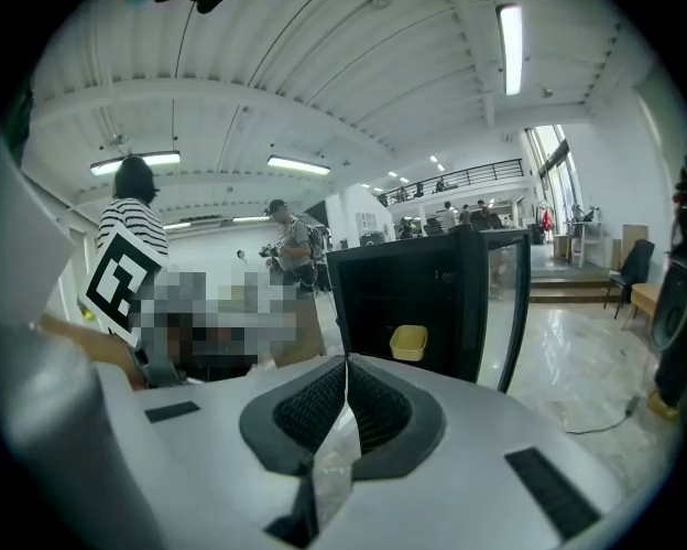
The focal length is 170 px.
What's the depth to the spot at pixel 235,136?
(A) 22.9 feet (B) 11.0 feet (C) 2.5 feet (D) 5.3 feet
D
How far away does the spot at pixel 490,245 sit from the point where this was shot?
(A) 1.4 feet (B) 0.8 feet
B
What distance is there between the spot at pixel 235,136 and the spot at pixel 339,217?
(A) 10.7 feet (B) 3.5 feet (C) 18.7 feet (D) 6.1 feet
A
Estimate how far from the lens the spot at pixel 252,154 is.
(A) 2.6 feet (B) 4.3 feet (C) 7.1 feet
C
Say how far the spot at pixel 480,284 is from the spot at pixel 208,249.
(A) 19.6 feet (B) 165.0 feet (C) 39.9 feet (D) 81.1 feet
A
